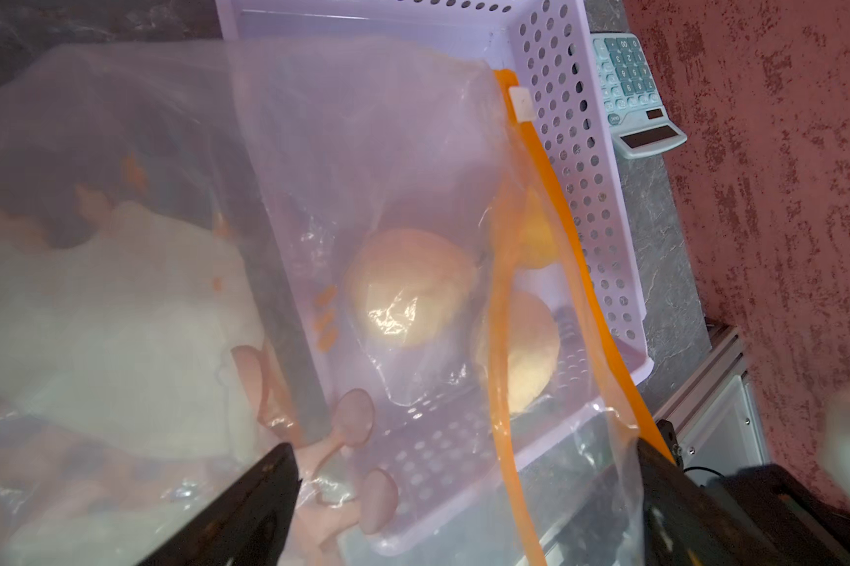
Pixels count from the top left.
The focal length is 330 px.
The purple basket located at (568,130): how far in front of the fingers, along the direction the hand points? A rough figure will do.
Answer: about 26cm
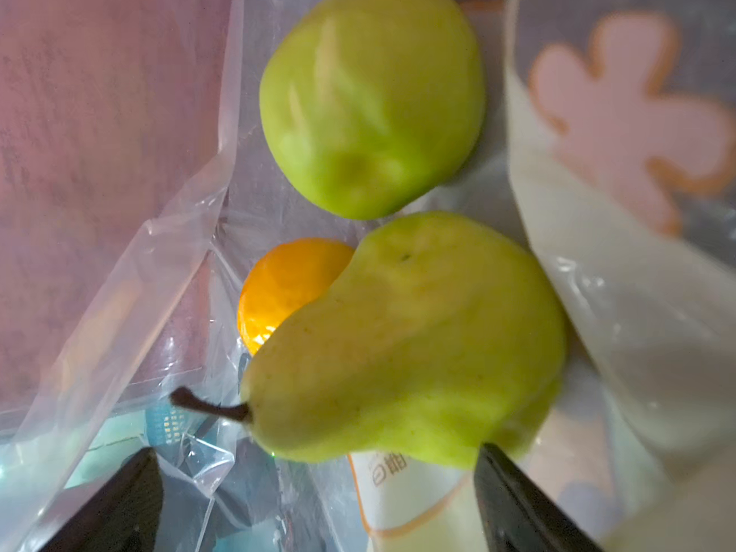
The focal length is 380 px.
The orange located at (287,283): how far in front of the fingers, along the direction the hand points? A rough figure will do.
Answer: about 8cm
